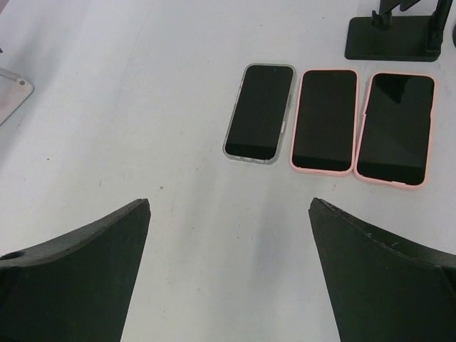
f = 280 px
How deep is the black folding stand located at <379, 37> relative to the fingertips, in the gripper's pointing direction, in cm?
about 30.4 centimeters
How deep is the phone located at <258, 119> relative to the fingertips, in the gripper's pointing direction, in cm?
about 21.5 centimeters
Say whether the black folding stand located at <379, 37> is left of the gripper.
no
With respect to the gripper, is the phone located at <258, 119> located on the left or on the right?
right
